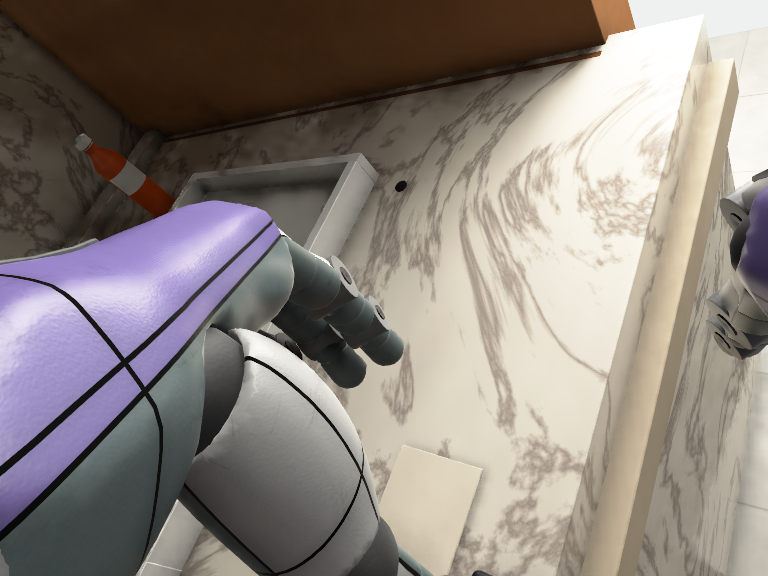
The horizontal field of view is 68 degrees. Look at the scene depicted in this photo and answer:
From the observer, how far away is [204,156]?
1.356m

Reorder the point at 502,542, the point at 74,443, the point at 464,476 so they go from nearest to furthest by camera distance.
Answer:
the point at 74,443 → the point at 502,542 → the point at 464,476

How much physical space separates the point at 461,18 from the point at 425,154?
20.6 centimetres

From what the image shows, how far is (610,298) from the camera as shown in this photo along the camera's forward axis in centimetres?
58.3

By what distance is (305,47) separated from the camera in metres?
1.044

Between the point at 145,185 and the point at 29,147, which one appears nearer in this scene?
the point at 145,185

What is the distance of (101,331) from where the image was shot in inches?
2.70

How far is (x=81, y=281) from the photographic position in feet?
0.236

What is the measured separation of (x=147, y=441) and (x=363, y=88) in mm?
1087

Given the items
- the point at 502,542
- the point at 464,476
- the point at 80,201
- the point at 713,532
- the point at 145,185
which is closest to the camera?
the point at 502,542

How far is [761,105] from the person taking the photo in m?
1.673

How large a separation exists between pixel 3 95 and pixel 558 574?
1536 millimetres

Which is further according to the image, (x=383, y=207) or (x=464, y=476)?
(x=383, y=207)

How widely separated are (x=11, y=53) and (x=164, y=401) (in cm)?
165.7

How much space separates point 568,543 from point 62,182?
4.823 feet

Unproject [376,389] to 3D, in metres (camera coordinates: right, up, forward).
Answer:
(-0.009, -0.122, 0.684)

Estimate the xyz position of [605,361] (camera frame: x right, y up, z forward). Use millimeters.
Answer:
(213, -71, 550)

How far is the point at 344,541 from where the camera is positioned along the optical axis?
0.316 ft

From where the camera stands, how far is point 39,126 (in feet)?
4.653

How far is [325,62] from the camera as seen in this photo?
3.472ft

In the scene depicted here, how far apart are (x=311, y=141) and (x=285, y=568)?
1075 millimetres

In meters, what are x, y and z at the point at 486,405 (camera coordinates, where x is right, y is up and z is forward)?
(0.106, -0.122, 0.593)

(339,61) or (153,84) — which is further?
(153,84)
